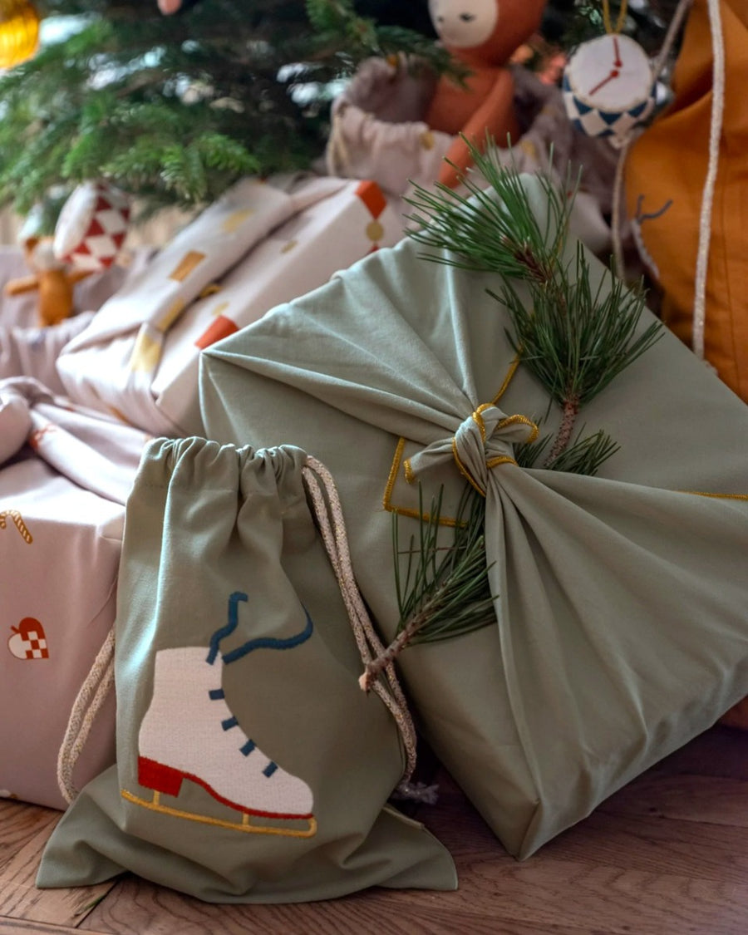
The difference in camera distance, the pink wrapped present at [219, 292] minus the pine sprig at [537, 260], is seven inches.
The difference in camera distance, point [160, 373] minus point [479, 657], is eight inches.
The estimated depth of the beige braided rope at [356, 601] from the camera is thirty-five inches.
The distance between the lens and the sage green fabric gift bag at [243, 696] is thirty-three inches.
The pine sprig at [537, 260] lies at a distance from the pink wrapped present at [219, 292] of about twelve inches.
